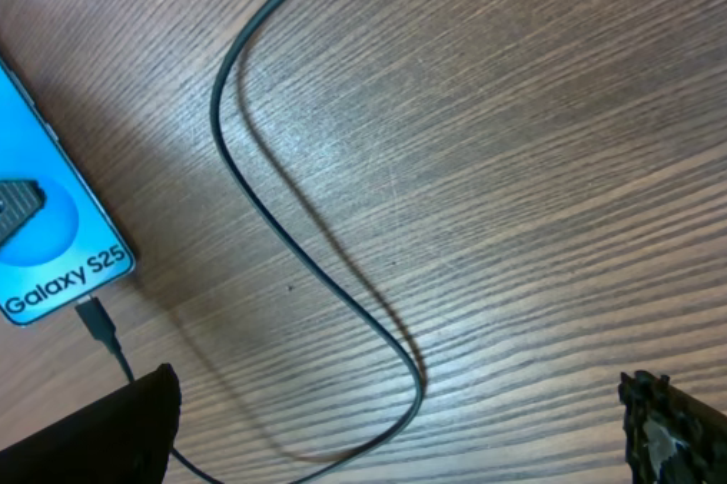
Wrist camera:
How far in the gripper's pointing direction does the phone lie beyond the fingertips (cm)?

15.5

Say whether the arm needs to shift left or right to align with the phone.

left

